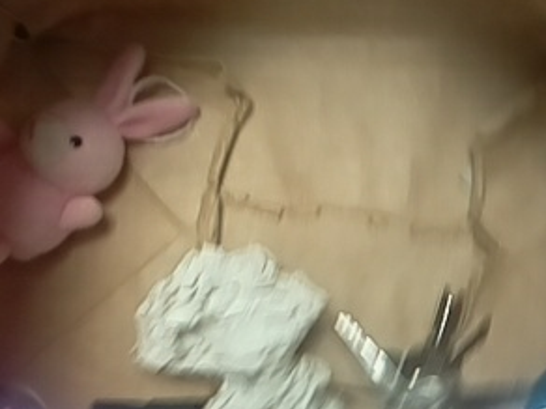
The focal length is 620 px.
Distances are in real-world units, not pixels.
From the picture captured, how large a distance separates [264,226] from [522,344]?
0.11 m

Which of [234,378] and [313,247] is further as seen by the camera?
[313,247]

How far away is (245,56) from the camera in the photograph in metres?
0.26

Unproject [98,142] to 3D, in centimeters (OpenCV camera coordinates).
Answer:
(-6.5, -2.3, 22.9)

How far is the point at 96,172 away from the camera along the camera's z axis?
0.757ft

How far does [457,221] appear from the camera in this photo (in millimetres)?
246

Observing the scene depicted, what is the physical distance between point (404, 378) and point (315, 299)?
5.1cm

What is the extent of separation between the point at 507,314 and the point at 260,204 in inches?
4.18

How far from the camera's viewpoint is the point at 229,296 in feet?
0.73

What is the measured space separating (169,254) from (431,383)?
0.370 feet

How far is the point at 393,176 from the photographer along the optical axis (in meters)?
0.25

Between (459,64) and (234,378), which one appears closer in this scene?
(234,378)

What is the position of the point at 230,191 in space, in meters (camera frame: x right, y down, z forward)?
(-0.017, -0.005, 0.250)

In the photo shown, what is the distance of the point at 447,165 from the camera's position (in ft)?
0.82

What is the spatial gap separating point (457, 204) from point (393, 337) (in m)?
0.06

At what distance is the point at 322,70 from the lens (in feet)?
0.84

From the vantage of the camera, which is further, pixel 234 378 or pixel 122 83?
pixel 122 83

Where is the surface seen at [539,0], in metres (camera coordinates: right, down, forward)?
(0.089, -0.068, 0.202)

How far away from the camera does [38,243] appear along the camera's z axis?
22.8cm

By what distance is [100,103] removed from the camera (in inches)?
9.45

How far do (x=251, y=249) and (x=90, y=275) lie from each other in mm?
66
